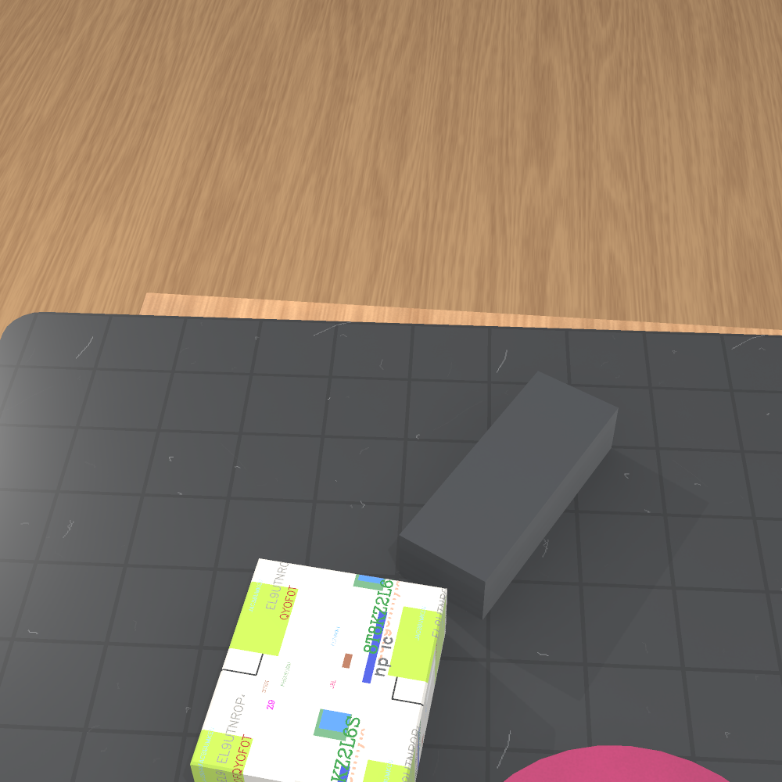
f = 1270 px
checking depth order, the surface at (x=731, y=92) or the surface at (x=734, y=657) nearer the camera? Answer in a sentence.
The surface at (x=734, y=657) is nearer.
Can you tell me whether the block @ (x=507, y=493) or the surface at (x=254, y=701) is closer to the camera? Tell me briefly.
The surface at (x=254, y=701), I think.
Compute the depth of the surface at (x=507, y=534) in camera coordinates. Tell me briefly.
Maybe 472 mm.
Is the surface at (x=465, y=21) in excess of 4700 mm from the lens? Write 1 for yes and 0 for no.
0
